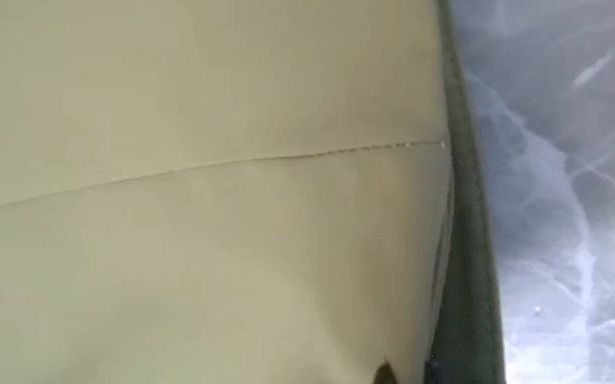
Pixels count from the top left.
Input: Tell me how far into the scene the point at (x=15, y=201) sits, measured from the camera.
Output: Approximately 168 mm.
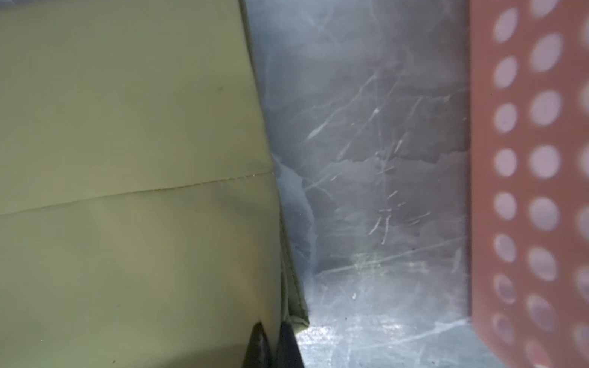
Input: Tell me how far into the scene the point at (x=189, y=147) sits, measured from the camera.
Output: Approximately 116 mm.
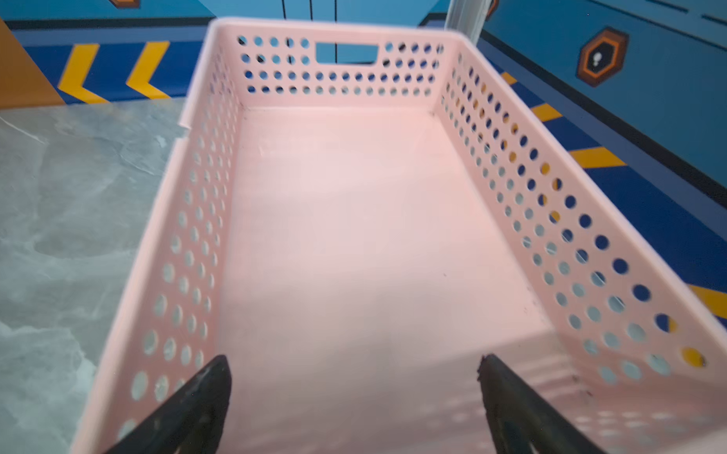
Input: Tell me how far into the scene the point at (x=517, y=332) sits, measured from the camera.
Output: Approximately 194 mm.
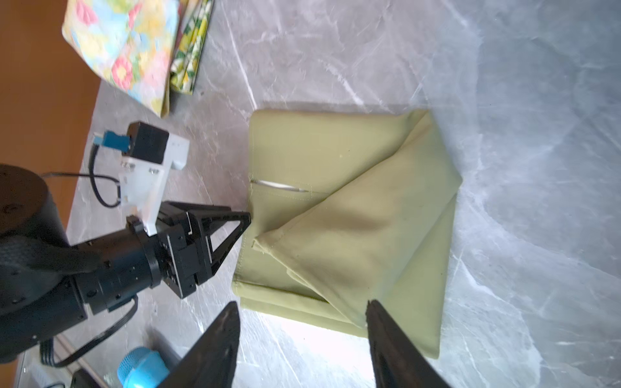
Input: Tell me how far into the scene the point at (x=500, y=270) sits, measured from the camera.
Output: Approximately 200 mm.
